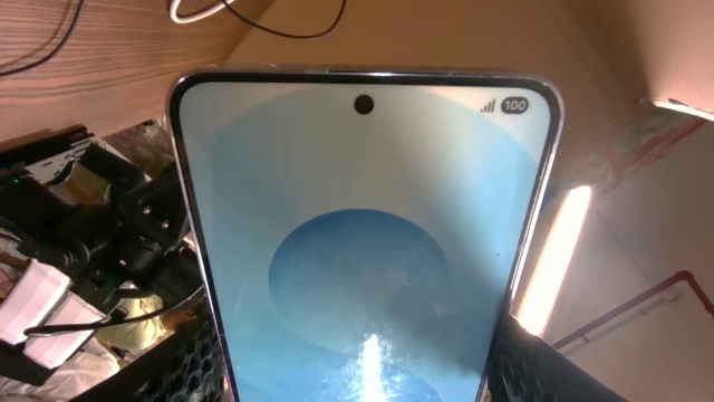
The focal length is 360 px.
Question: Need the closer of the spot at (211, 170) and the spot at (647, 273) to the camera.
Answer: The spot at (211, 170).

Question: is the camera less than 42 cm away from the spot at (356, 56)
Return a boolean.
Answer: False

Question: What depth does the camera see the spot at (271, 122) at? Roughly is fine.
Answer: About 6 cm.

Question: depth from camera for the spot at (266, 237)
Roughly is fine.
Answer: About 7 cm.

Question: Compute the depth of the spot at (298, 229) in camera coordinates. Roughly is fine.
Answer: About 7 cm.

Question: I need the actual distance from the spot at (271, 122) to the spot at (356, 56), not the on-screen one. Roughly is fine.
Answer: About 81 cm.

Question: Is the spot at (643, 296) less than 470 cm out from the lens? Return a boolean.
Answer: True

